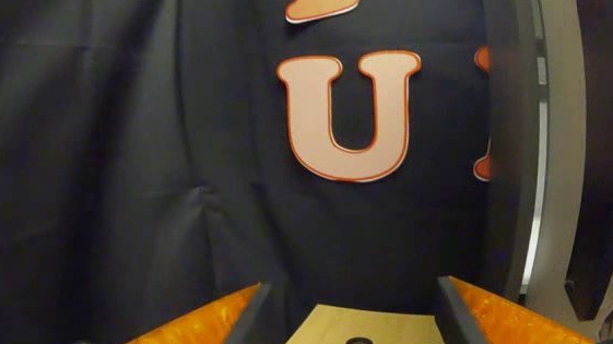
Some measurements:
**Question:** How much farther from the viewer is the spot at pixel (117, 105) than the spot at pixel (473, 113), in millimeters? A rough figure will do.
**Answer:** That's about 118 mm.

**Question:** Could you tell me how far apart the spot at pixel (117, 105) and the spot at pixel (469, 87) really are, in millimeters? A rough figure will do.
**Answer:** About 888 mm apart.

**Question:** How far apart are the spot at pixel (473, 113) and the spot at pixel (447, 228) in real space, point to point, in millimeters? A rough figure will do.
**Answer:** I get 320 mm.

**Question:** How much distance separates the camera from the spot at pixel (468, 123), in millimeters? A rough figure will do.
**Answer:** Close to 719 mm.

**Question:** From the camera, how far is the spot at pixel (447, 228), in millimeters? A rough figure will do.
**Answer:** Around 783 mm.

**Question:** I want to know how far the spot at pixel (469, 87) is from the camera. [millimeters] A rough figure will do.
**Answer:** It's about 703 mm away.

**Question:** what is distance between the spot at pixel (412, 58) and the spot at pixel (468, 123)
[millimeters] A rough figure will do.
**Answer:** I get 217 mm.

